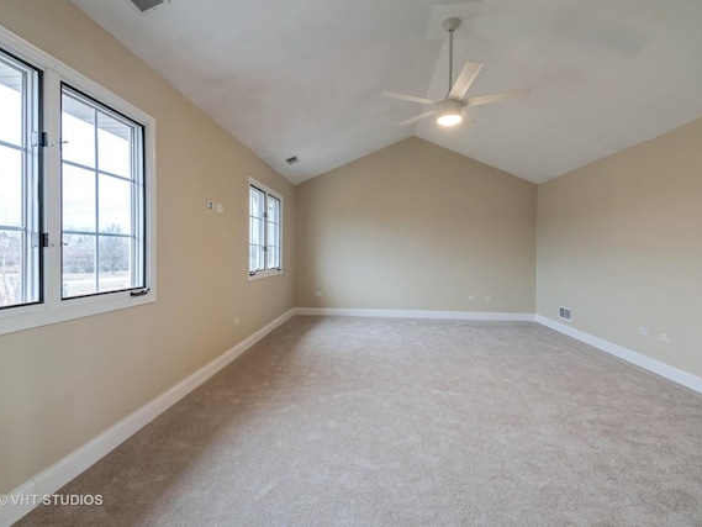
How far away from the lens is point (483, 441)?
2.24 meters

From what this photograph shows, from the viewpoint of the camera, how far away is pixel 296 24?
7.84 feet

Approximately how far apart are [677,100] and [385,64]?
8.86 feet

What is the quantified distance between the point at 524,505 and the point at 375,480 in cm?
77

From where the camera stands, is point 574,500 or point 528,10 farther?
point 528,10

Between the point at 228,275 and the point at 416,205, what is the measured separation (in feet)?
13.0

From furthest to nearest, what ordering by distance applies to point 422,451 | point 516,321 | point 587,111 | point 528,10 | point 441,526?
point 516,321 → point 587,111 → point 528,10 → point 422,451 → point 441,526

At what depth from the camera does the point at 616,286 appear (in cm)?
419

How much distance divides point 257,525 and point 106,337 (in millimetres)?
1463

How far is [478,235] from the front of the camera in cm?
628

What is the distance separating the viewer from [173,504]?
165 centimetres

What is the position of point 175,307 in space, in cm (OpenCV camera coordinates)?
(-149, 38, 279)

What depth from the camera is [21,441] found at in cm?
159

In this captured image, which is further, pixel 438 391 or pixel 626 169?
pixel 626 169

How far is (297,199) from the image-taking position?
21.7 ft

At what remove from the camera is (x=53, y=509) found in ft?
5.31

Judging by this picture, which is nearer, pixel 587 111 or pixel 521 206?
pixel 587 111

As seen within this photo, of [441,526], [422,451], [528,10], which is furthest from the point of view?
[528,10]

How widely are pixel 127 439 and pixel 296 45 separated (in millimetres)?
3153

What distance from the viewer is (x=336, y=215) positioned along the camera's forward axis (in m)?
6.52

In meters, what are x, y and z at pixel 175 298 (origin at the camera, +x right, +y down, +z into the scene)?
(-1.49, 0.29, 2.79)

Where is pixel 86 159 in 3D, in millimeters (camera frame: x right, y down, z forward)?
(-1640, -644, 2034)

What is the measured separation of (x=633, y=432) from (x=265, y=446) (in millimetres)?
2592
